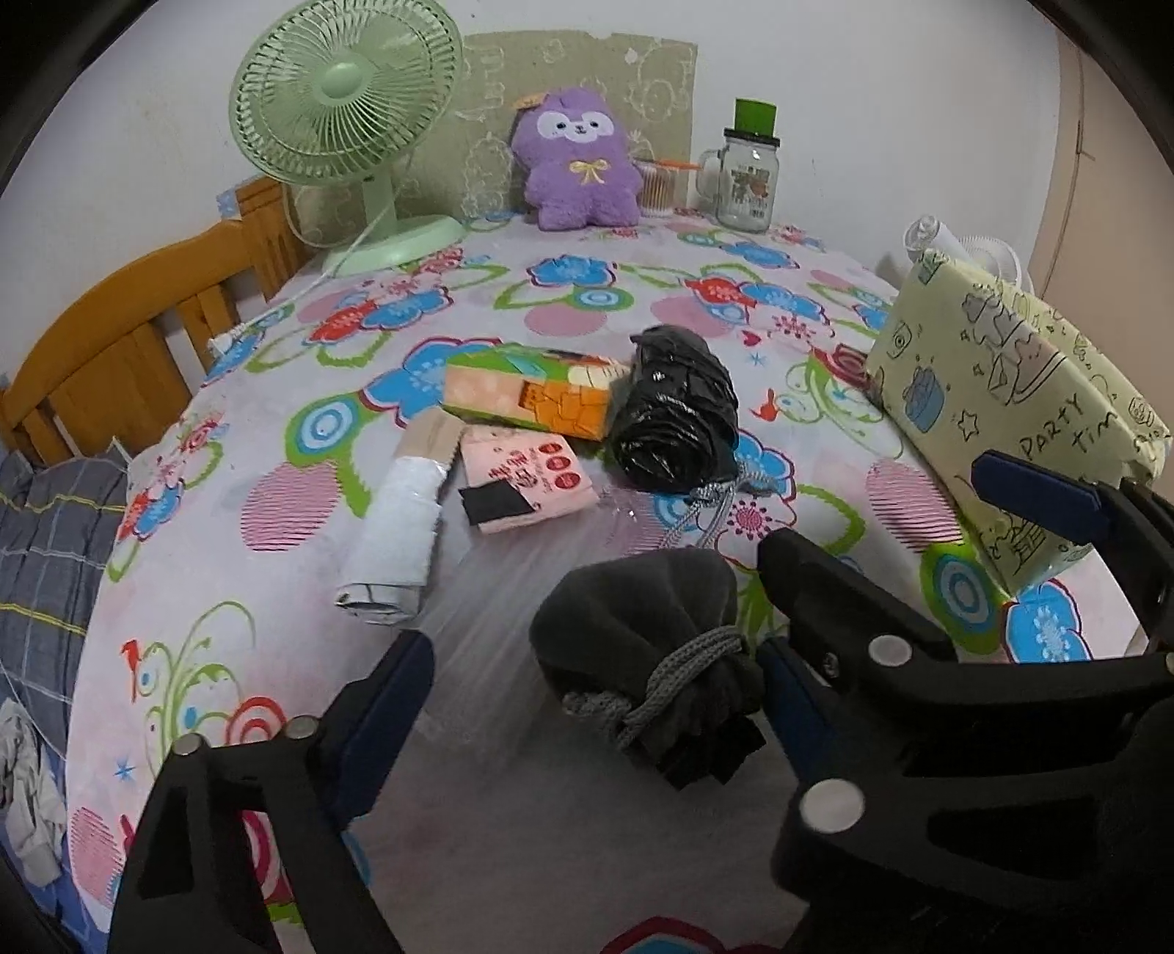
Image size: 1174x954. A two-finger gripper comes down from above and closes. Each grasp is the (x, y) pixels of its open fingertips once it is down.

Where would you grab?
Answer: [[507, 638], [792, 727]]

